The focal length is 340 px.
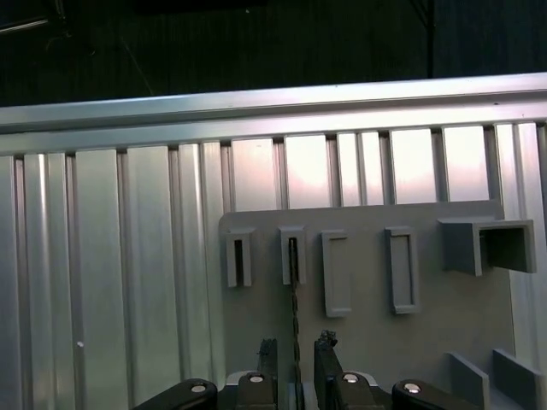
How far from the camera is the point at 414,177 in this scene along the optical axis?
25.2 centimetres

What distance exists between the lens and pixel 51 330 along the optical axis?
0.814 ft

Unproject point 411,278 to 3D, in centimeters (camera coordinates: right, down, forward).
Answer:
(9.6, 4.8, 23.3)

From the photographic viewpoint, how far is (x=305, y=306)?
243 mm

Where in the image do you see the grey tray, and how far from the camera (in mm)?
(367, 342), 242 mm

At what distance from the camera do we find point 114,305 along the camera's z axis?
0.814ft

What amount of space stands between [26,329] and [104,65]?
1042 millimetres

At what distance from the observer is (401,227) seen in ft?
0.778

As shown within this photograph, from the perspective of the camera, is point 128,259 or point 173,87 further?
point 173,87

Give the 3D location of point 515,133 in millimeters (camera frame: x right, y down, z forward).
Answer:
(185, -58, 254)

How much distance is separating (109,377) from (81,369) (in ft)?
0.073

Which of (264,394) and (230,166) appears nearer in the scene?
(264,394)

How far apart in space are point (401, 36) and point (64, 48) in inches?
42.30

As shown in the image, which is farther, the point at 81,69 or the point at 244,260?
the point at 81,69

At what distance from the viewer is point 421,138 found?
0.830 feet

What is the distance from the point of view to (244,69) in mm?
1063

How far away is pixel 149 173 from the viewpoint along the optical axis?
25.2 centimetres

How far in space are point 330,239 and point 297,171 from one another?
0.056 meters
